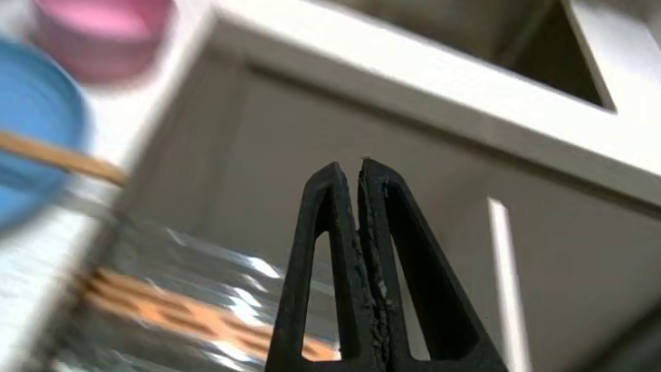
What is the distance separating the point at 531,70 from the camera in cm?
112.9

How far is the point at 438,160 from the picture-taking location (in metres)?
0.724

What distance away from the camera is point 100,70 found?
47.3 cm

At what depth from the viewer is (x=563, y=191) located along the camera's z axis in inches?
28.81

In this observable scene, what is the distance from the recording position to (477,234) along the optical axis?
0.787 metres

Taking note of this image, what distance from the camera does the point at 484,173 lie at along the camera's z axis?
2.394 feet

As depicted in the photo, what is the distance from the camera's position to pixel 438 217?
2.570 feet

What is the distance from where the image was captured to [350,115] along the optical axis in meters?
0.700
